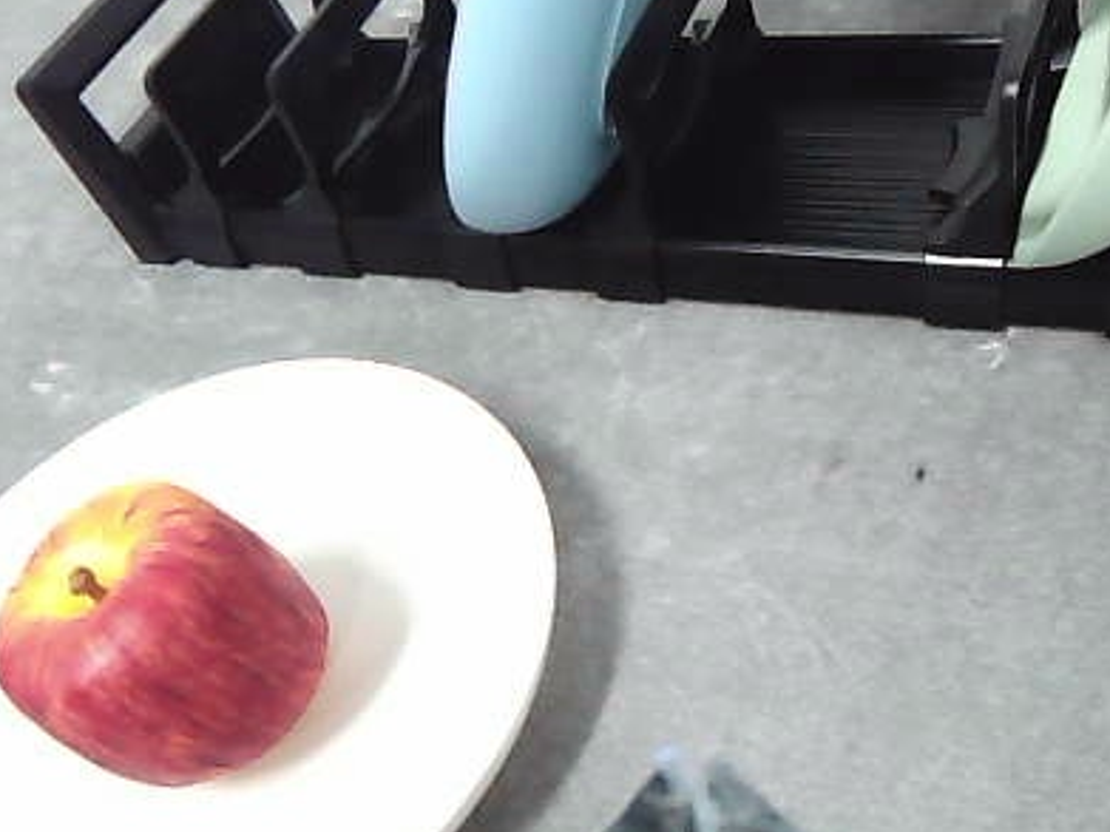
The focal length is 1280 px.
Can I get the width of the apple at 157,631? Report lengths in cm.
The apple at 157,631: about 7.5 cm.
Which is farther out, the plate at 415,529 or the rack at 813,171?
The rack is further.
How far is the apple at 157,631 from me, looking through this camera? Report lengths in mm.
Around 290 mm.
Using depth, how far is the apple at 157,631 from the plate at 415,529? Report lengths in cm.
Best guess: 9.1 cm.
